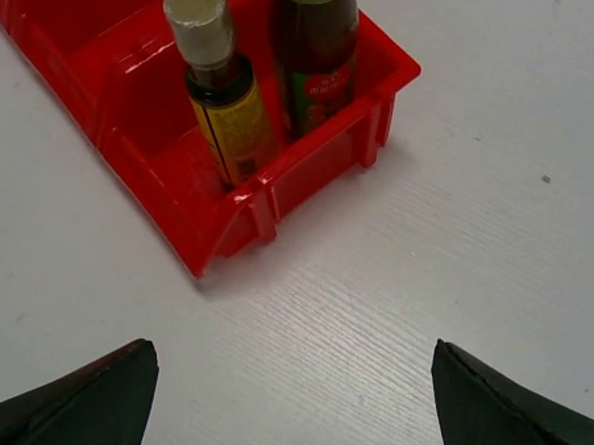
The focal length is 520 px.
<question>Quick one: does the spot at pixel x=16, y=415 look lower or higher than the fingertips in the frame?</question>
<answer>lower</answer>
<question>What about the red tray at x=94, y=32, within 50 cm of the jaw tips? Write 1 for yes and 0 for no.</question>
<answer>1</answer>
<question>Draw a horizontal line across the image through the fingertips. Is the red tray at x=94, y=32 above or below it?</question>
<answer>above</answer>
